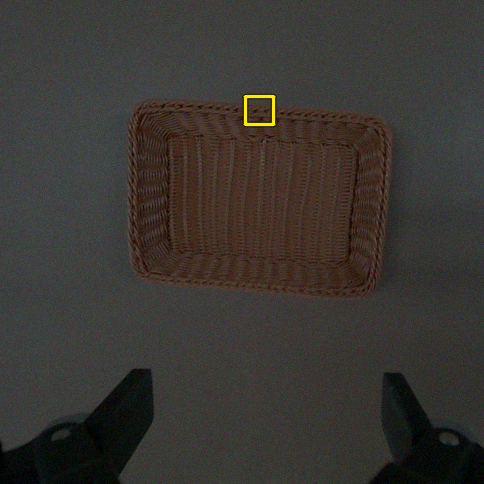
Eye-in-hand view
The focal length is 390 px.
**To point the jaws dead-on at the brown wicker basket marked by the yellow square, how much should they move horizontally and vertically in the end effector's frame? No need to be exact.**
3 cm left, then 21 cm up

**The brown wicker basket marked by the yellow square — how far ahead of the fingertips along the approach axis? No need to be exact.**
36 cm

